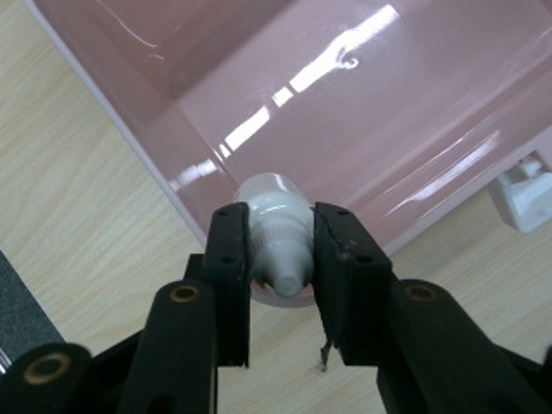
Straight-line distance, pixel (413,95) to the small white bottle at (276,233)? Use centimeters.
18.0

Can you tell if the small white bottle at (276,233) is closer to the camera than pixel (218,275)? Answer yes or no.
no

i need the depth for pixel (64,333)
Use centimeters.
25.5

Pixel (269,213) or pixel (12,200), which one's closer?
pixel (269,213)

